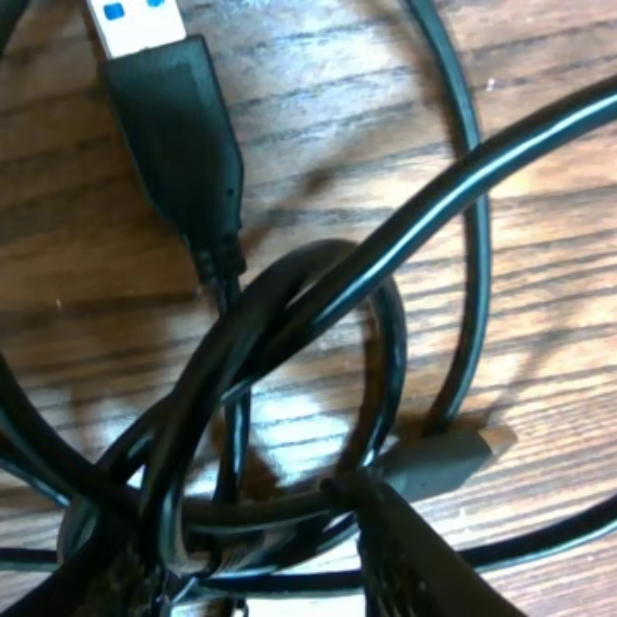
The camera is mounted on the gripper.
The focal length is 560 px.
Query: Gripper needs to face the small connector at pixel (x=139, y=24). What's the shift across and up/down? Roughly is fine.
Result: left: 18 mm, then up: 74 mm
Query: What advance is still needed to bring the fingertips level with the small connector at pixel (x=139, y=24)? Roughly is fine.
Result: 18 mm
